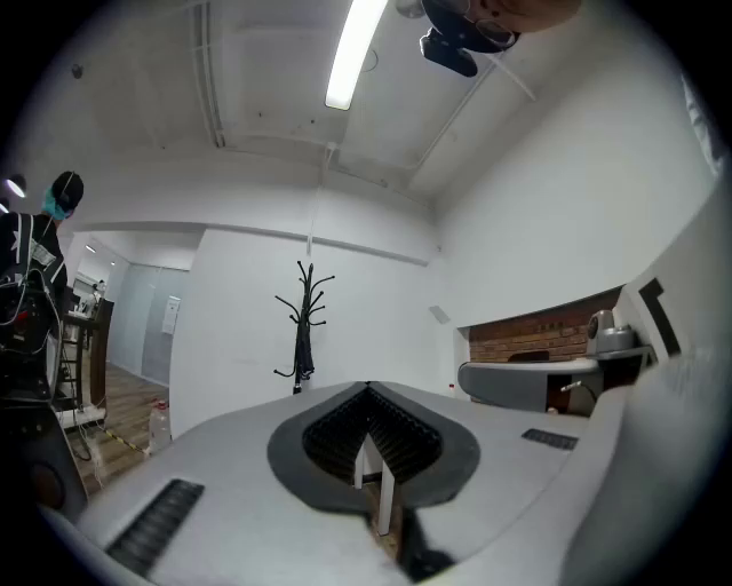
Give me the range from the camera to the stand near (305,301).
Close to 110.5 cm.
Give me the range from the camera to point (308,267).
Close to 153.9 cm.
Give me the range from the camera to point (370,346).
Close to 149.1 cm.
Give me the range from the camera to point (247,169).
Close to 159.1 cm.
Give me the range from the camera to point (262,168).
Close to 165.0 cm.
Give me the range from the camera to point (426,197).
Close to 225.4 cm.
